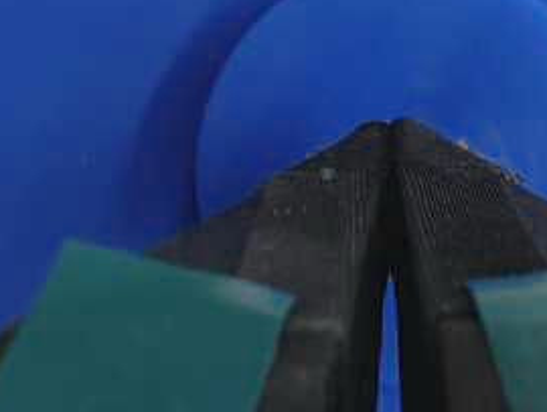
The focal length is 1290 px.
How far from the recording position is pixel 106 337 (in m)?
0.082

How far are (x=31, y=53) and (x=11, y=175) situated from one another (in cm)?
1.6

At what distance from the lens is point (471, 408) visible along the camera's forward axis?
78 millimetres

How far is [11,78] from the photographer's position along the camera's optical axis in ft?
0.569

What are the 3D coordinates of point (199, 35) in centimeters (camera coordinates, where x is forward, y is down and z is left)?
(17.3, -2.3, 1.0)

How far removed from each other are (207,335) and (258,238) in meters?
0.027

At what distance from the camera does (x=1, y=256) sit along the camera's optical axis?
0.175 meters

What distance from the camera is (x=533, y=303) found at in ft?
0.280

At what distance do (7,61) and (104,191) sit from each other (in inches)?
0.85

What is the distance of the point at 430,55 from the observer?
17.0 cm

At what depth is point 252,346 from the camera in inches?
3.16

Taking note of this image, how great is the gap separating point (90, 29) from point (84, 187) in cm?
2.1

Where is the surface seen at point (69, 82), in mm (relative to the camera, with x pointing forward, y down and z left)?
(173, -17, 27)

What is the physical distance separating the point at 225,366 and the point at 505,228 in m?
0.037

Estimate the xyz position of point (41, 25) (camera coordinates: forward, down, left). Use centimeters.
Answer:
(17.3, -2.4, 3.1)

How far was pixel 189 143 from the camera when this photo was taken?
174 mm

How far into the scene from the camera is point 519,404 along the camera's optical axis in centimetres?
7.5
